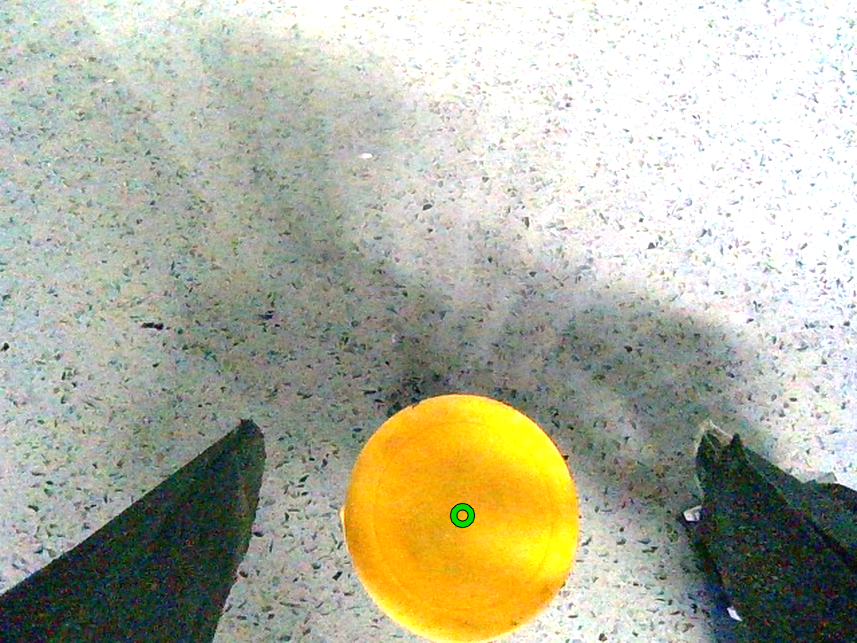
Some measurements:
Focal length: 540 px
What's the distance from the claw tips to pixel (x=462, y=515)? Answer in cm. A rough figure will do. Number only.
2

